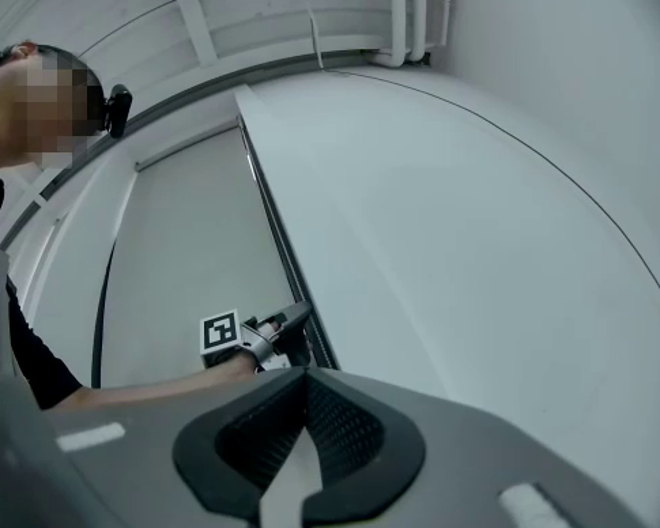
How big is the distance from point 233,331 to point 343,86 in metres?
0.998

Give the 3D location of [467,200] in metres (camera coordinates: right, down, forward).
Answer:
(0.247, -0.114, 0.330)

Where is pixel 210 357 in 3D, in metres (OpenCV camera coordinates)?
(-0.170, 0.134, 0.248)

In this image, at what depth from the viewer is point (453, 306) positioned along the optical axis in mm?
236

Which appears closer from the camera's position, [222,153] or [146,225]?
[146,225]

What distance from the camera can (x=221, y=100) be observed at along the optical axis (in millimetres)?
912

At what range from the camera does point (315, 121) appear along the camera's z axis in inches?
20.61

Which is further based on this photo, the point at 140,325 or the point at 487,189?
the point at 140,325

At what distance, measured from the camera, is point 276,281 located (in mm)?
531

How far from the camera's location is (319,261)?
0.905ft

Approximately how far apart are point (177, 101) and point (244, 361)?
1.501 m

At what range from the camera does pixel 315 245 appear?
29.0 centimetres

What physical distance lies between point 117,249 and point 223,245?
55.4 cm

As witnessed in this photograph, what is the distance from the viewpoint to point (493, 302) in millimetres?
234

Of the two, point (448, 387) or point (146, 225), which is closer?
point (448, 387)

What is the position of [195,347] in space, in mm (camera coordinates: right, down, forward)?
(-342, 214, 437)

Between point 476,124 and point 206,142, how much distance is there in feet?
4.206

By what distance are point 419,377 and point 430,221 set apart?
22.6 centimetres

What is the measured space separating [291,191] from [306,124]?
0.306 m

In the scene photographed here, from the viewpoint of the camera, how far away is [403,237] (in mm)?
292

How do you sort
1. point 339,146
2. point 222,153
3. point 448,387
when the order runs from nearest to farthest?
point 448,387, point 339,146, point 222,153

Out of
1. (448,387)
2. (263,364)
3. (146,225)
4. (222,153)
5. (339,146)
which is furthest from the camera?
(222,153)

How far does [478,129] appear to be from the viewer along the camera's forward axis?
19.47 inches
